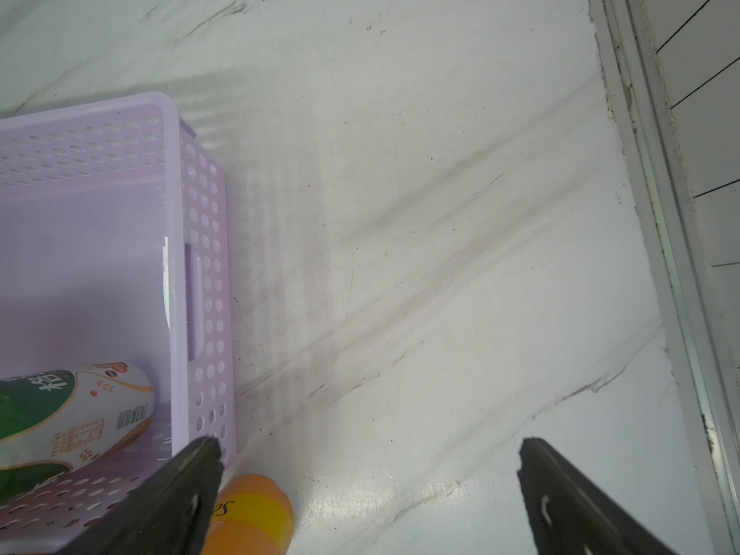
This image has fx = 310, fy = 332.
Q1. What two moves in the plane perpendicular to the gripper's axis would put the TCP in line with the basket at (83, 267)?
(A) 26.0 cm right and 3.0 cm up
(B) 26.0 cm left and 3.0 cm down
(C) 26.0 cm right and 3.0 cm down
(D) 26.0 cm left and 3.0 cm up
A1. (B)

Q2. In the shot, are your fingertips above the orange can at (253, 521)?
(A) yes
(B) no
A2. (A)

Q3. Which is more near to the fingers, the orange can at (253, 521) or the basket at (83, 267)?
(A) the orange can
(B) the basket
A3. (A)

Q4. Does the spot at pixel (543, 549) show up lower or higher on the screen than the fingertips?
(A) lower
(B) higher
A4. (A)

